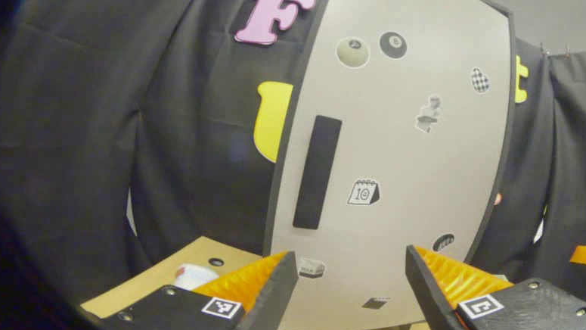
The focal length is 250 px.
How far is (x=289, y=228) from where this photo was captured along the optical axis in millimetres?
433

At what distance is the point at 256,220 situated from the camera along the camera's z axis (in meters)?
0.97

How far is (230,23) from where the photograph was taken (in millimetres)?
885

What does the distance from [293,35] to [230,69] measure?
0.31m

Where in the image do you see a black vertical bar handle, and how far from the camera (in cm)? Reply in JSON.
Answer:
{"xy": [317, 172], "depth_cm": 40.2}

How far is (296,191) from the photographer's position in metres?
0.42

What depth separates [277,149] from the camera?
0.89m

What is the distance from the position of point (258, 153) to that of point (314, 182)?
543 millimetres

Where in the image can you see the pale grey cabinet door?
(398,157)

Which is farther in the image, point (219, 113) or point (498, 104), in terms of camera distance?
point (219, 113)

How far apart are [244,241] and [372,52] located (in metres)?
0.95

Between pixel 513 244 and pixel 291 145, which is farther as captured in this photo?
pixel 513 244

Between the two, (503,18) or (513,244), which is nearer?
(503,18)

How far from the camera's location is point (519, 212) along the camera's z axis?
0.79 meters

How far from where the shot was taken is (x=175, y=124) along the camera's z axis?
0.94m

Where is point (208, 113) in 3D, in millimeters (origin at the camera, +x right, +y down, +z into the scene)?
(-352, -220, 920)

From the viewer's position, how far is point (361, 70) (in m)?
0.37

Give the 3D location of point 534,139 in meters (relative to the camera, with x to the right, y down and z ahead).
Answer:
(1.214, -0.091, 0.769)

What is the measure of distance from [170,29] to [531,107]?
1925 millimetres

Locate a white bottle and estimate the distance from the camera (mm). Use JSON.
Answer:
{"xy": [193, 275], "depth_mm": 591}
